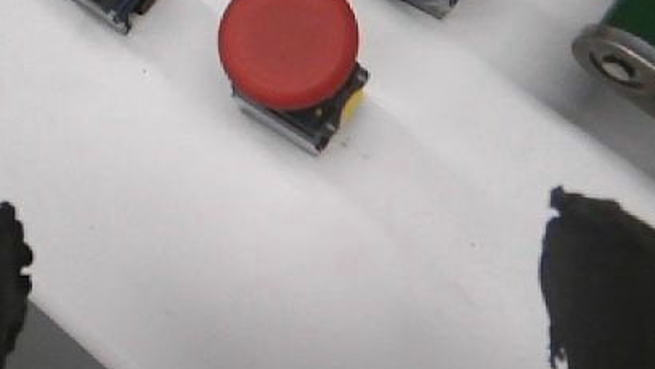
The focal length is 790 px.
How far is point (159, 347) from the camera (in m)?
0.26
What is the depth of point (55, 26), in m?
0.29
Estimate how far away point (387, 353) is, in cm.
25.6
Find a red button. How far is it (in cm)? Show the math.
Pixel: (289, 36)
Edge pixels: (219, 41), (357, 41)
Apparent span = 357 - 219 = 138 px
Actual span ≈ 3.7 cm
Depth = focal length × actual span / apparent span = 790 × 3.7 / 138 = 21.2 cm
